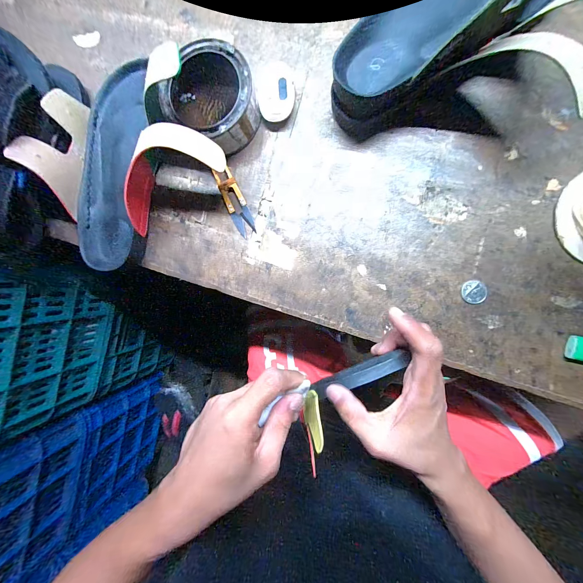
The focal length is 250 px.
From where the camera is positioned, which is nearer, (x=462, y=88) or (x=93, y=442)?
(x=462, y=88)

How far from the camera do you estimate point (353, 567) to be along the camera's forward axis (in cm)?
26.8

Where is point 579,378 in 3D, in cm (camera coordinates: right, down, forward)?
(29.2, 8.8, 25.5)

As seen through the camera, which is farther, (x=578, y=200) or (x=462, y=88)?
(x=462, y=88)

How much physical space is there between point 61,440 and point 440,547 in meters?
0.71

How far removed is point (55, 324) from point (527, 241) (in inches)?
28.87

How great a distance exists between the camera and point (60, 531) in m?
0.57

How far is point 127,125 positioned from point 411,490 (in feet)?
1.86

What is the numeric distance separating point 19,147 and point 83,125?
0.08 metres

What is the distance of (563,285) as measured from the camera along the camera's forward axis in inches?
10.06

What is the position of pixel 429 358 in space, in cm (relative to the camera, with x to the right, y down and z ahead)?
(10.7, 5.2, 19.6)

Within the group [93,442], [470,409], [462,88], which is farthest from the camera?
[93,442]

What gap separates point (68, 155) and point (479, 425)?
686 millimetres

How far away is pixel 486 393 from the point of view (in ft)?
1.31

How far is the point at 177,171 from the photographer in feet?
1.06

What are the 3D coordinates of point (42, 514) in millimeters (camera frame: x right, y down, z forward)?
(-525, 472, 532)

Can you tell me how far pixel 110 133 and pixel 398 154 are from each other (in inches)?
14.05

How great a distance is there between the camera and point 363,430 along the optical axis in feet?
0.72

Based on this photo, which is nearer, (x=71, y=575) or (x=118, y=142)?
(x=71, y=575)

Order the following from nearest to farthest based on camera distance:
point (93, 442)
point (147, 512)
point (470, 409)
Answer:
point (147, 512) → point (470, 409) → point (93, 442)

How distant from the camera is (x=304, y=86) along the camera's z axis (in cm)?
29.5

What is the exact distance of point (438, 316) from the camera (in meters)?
0.28

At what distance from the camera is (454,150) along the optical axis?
0.27 meters
